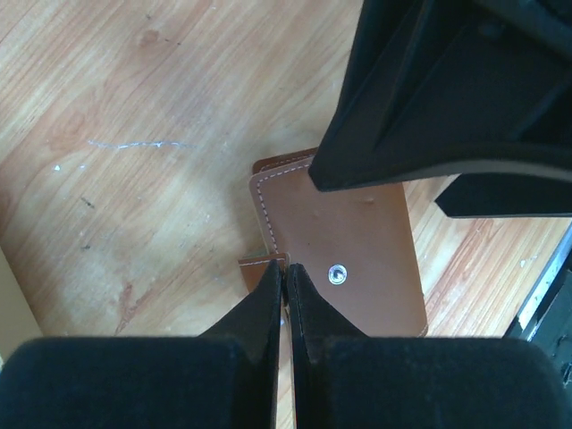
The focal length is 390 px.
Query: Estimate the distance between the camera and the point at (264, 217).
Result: 159 mm
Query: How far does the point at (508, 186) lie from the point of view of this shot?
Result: 176 mm
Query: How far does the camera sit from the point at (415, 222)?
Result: 212 mm
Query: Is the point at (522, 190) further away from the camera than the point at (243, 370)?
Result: yes
